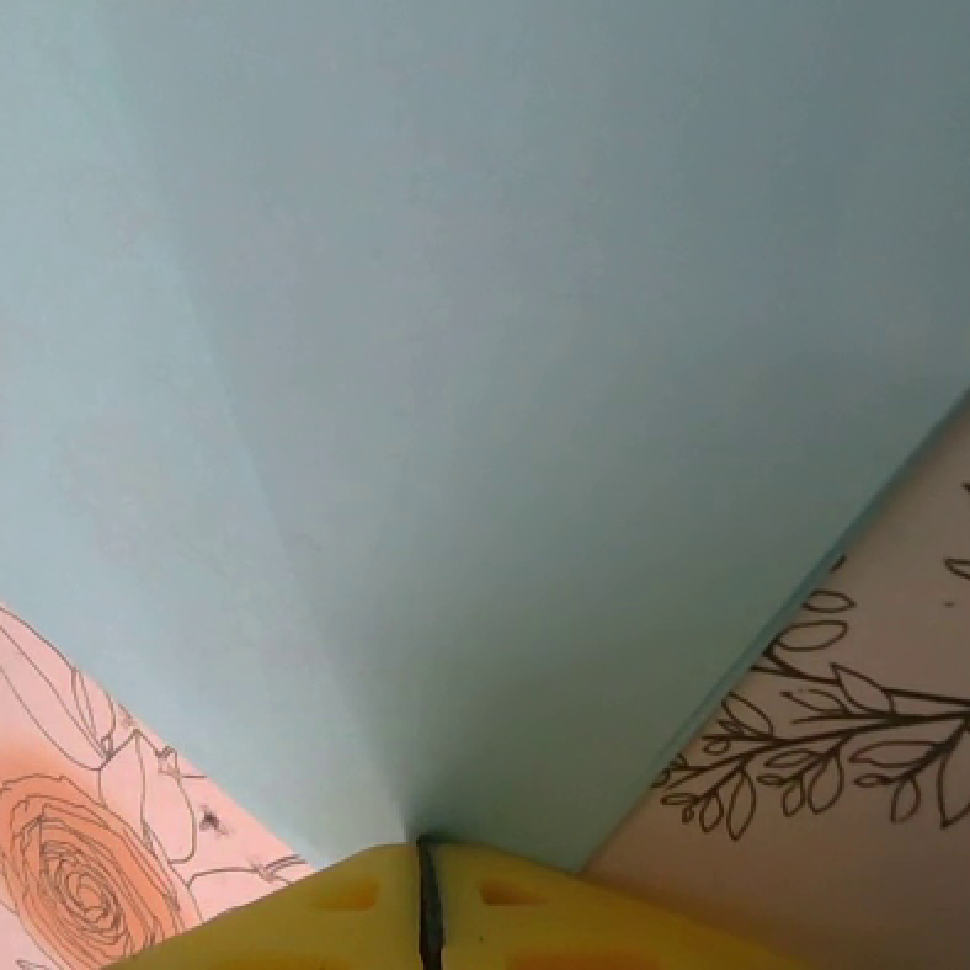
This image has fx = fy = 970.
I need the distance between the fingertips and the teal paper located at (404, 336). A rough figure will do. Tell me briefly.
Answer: About 5 cm from the teal paper located at (404, 336).
